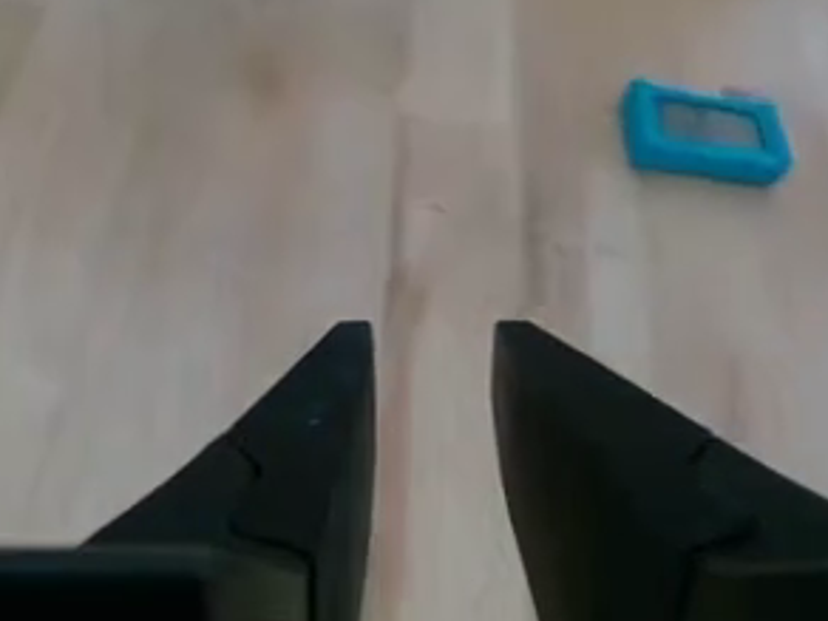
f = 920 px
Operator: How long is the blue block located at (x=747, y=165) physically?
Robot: ~66 millimetres
